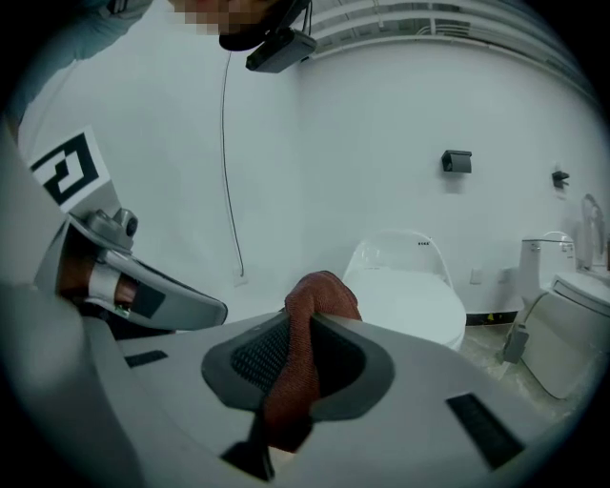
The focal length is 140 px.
Locate the rust-red cloth and estimate the distance from the camera (metres). If it isn't there, say "absent".

(307, 309), 0.10 meters

Camera distance of the surface at (341, 111)? No need to be exact.

0.89 meters

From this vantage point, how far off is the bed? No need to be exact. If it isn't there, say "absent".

absent

Distance from camera: which is greater, the surface at (271, 192) or the surface at (192, 254)?

The surface at (271, 192)

